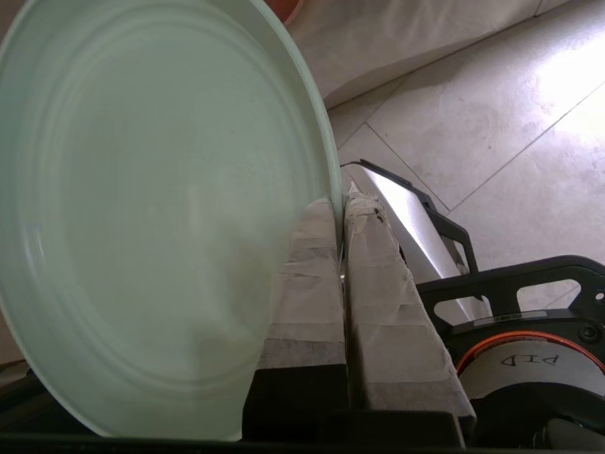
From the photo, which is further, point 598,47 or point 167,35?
point 598,47

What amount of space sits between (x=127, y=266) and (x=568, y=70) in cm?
104.5

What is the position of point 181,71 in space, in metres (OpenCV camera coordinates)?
(-0.057, -0.074, 0.193)

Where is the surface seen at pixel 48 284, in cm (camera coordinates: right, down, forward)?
(-13.8, 3.1, 22.0)

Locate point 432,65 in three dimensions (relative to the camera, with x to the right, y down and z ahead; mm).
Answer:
(324, -402, 1010)

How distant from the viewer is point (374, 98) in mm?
1077

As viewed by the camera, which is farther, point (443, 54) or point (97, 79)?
point (443, 54)

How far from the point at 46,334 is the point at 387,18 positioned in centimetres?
61.2

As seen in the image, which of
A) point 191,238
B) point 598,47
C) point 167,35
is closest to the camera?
point 167,35

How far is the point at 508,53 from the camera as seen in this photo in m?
0.944

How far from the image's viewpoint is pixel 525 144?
0.960m

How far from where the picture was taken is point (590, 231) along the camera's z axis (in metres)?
0.939

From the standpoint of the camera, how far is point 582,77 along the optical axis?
35.36 inches

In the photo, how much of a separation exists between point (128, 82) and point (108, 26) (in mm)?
25

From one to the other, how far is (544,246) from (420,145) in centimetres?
39.1

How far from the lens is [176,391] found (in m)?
0.216

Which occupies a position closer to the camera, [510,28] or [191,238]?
[191,238]

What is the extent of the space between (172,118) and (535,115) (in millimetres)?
983

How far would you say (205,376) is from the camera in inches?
8.44

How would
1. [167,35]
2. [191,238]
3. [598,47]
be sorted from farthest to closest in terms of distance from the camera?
[598,47]
[191,238]
[167,35]

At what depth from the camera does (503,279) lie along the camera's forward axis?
245 mm

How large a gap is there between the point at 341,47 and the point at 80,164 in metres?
0.542

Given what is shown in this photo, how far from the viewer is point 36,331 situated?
8.20 inches
